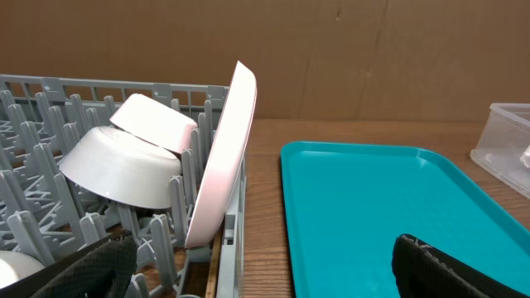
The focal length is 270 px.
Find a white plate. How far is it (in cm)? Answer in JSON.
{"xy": [227, 152], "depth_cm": 18.1}
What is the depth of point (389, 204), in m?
0.382
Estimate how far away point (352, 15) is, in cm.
53.3
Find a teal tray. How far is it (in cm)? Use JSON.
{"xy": [370, 193], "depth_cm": 40.0}
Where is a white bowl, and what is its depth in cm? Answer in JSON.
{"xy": [142, 117], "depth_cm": 33.5}
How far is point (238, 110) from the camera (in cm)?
18.8
